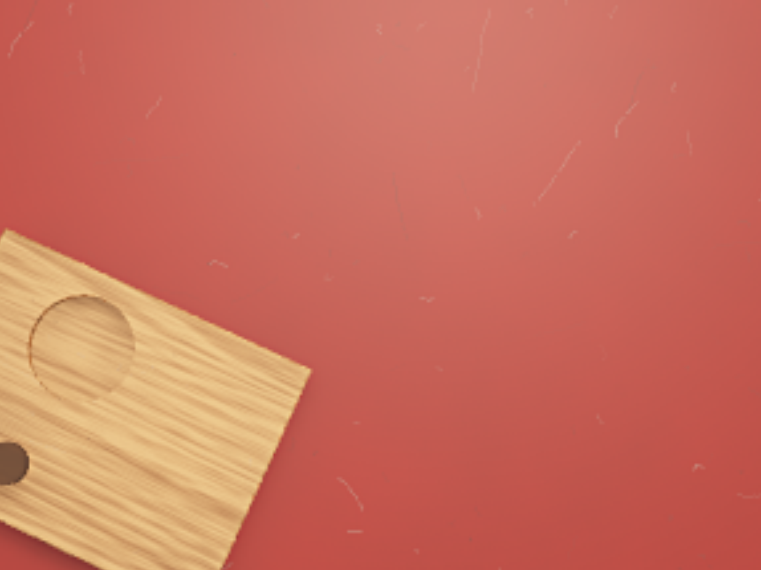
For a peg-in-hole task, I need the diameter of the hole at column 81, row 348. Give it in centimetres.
about 3 centimetres
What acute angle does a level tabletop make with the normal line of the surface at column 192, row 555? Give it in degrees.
about 90°
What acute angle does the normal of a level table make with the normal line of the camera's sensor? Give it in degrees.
about 8°
